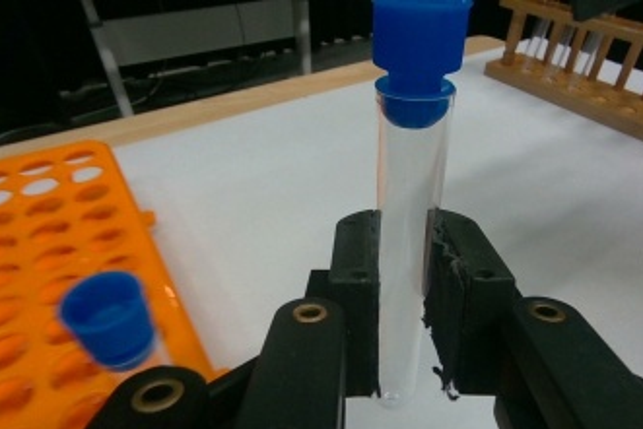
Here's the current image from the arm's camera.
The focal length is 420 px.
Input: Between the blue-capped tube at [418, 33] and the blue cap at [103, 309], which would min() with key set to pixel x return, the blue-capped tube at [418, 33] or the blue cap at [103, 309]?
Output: The blue cap.
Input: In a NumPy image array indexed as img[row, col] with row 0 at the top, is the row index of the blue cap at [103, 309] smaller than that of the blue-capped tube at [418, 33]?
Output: No.
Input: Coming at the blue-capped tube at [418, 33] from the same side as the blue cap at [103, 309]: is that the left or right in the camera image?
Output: Left.
